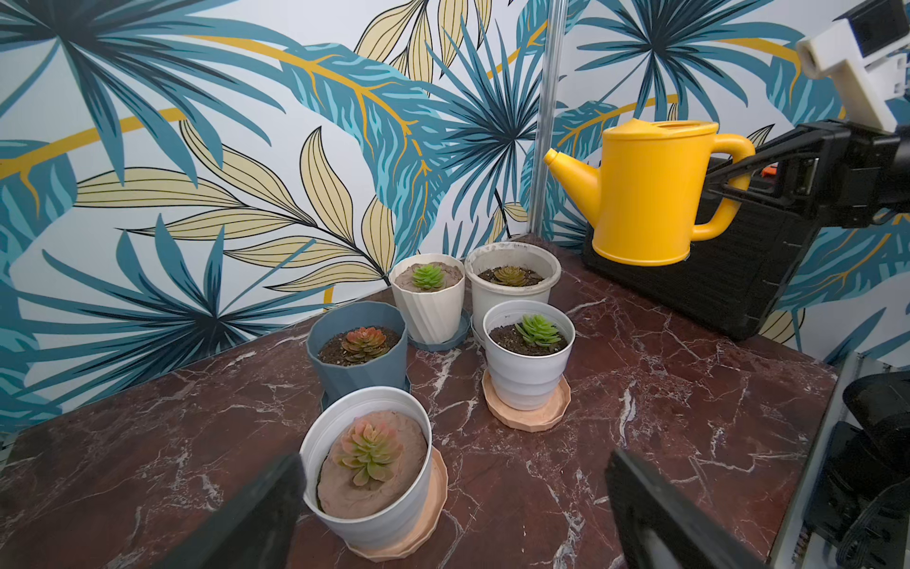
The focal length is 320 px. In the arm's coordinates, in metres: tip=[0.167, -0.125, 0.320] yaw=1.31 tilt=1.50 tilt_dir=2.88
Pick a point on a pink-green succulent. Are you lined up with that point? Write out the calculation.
Pink-green succulent: pixel (366, 451)
Spot straight below the gripper: below the picture
Offset right in the picture ≈ -0.083 m
Offset up in the picture ≈ 0.133 m
Picture right, in the arm's axes = (cos(yaw), sin(yaw)) = (cos(1.31), sin(1.31)) = (0.258, 0.966)
Picture up, in the arm's axes = (-sin(yaw), cos(yaw)) = (-0.966, 0.258)
Move = offset right × picture right + offset up × picture up = -0.083 × (0.258, 0.966) + 0.133 × (-0.966, 0.258) = (-0.150, -0.046) m
Target = tip + move = (0.167, -0.125) + (-0.150, -0.046) = (0.017, -0.171) m
Distance to move = √((-0.150)² + (-0.046)²) = 0.157 m
Lined up (within 0.02 m)? 0.157 ≥ 0.02, so no
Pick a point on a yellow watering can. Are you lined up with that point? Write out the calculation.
Yellow watering can: pixel (650, 196)
Spot straight below the gripper: below the picture
Offset right in the picture ≈ 0.182 m
Offset up in the picture ≈ 0.237 m
Picture right, in the arm's axes = (cos(yaw), sin(yaw)) = (cos(1.31), sin(1.31)) = (0.258, 0.966)
Picture up, in the arm's axes = (-sin(yaw), cos(yaw)) = (-0.966, 0.258)
Move = offset right × picture right + offset up × picture up = 0.182 × (0.258, 0.966) + 0.237 × (-0.966, 0.258) = (-0.182, 0.237) m
Target = tip + move = (0.167, -0.125) + (-0.182, 0.237) = (-0.015, 0.112) m
Distance to move = √((-0.182)² + 0.237²) = 0.299 m
Lined up (within 0.02 m)? 0.299 ≥ 0.02, so no
